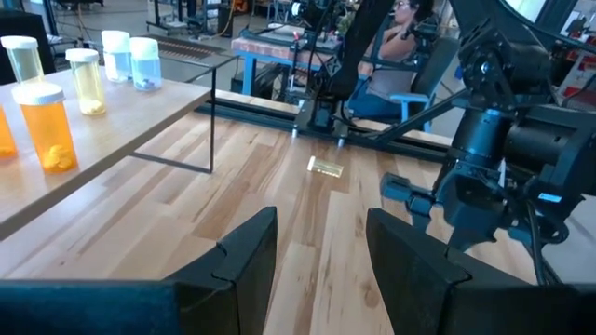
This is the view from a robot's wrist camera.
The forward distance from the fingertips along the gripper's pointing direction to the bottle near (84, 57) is 8.6 inches.
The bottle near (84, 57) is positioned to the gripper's left.
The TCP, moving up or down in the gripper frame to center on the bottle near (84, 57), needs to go 2.3 inches up.
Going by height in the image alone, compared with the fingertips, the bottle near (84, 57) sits higher.
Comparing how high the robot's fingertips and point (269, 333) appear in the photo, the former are higher.
